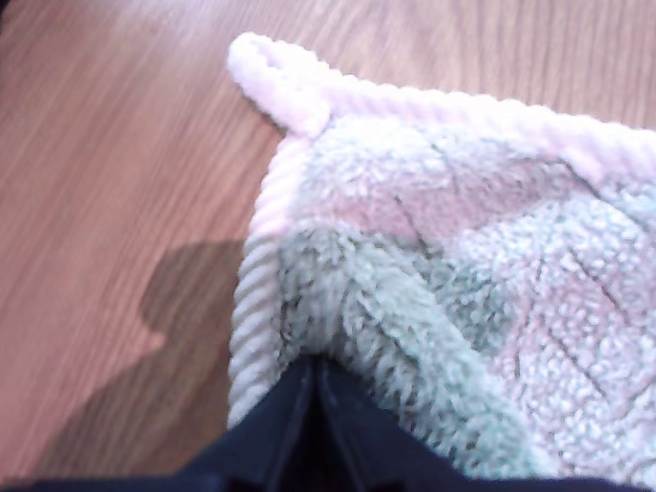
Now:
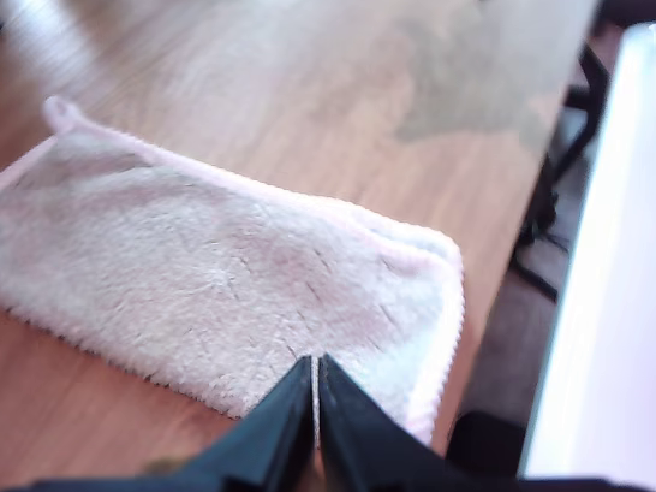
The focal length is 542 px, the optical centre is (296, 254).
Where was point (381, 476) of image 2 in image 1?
on the gripper
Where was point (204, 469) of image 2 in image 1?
on the gripper
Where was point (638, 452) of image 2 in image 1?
out of view
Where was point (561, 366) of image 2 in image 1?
out of view
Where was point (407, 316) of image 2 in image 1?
out of view
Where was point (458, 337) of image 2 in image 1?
out of view
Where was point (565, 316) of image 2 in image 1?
out of view
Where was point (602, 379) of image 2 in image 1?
out of view
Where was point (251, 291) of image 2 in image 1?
out of view
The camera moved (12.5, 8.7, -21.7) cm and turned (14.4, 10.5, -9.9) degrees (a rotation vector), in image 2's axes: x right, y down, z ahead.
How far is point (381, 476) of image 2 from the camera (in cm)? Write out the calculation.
Match in image 1: it moves with the camera, so can't triangulate
Depth by eye ≈ 7.8 cm
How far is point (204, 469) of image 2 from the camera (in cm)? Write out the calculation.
Match in image 1: it moves with the camera, so can't triangulate
Depth by eye ≈ 8.1 cm
